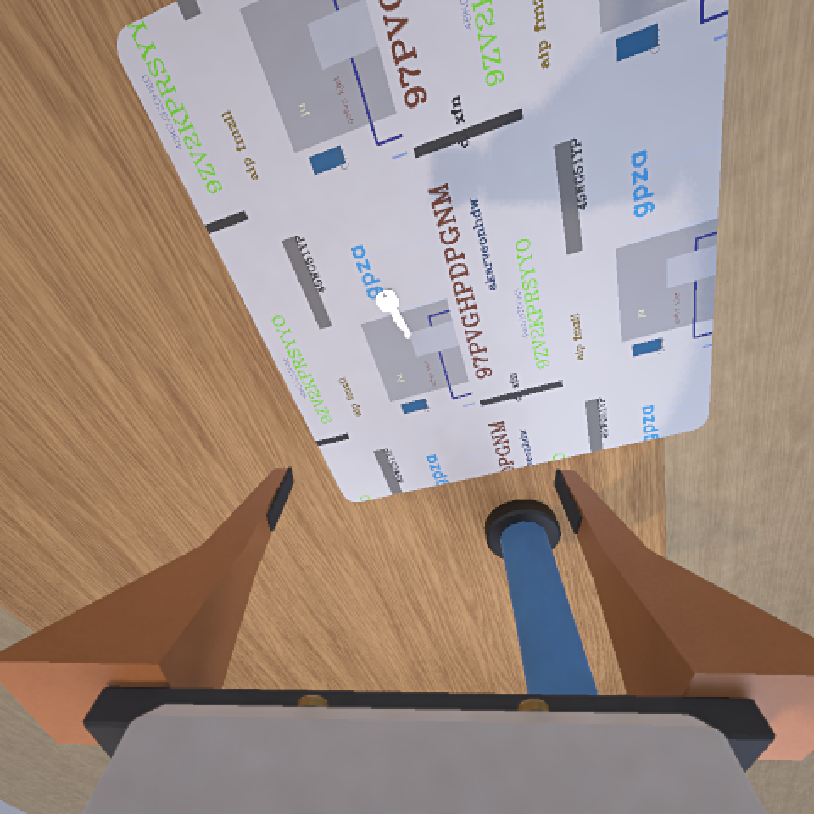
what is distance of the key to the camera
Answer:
0.375 m.
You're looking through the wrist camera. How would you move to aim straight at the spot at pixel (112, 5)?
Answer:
0.218 m to the left, then 0.190 m up.
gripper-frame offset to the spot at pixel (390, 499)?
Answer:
0.037 m to the left, then 0.257 m down, then 0.273 m forward.
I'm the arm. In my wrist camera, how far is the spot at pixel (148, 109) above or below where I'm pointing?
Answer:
0.131 m up.
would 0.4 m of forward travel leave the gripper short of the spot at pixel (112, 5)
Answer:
No.
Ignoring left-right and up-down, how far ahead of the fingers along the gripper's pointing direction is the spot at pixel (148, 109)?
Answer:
0.272 m.
